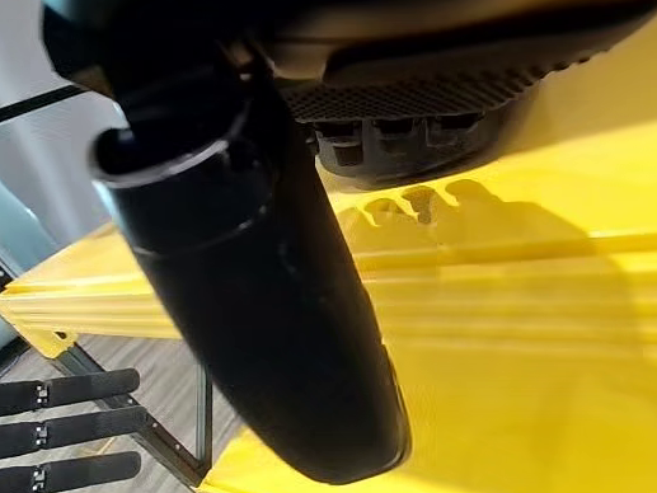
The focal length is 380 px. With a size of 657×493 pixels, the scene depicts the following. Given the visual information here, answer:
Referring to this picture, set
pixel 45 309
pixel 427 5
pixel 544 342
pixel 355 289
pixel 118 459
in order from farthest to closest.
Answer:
pixel 45 309
pixel 118 459
pixel 544 342
pixel 355 289
pixel 427 5

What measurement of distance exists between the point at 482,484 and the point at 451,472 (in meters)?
0.036

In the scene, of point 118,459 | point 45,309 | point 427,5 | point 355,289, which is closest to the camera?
point 427,5

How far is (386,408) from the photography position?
0.073 m

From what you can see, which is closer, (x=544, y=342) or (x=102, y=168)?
(x=102, y=168)

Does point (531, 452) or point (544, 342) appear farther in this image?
point (531, 452)

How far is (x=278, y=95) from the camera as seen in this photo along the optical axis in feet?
0.193

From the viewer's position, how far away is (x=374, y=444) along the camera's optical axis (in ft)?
0.241

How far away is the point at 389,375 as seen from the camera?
0.074 m

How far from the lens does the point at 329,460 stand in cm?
7.3

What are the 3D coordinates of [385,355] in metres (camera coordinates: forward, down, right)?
(0.073, 0.021, 0.011)

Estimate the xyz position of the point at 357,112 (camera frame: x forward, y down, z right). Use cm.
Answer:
(7.6, -2.7, 0.6)

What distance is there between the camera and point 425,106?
7.2 cm

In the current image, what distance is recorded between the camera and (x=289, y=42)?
5.1 cm

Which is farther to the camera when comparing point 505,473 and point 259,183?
point 505,473

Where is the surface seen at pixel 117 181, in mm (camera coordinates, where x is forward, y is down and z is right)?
(52, -8, -27)

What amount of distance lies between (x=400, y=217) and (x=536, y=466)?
38.5 cm

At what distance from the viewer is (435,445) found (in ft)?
1.517

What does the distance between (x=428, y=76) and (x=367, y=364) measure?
0.049m

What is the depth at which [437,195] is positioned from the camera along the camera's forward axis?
173 mm

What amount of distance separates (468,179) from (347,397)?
13.9cm
